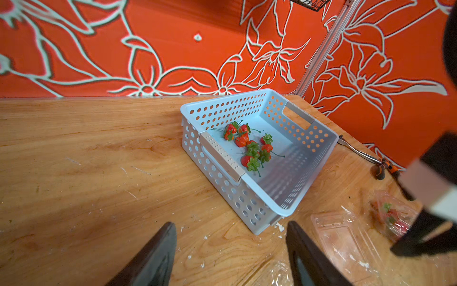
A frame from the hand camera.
Q: What's the distance between the gripper's fingertips and the small red green-capped strawberry at [265, 140]?
A: 29.8 cm in a straight line.
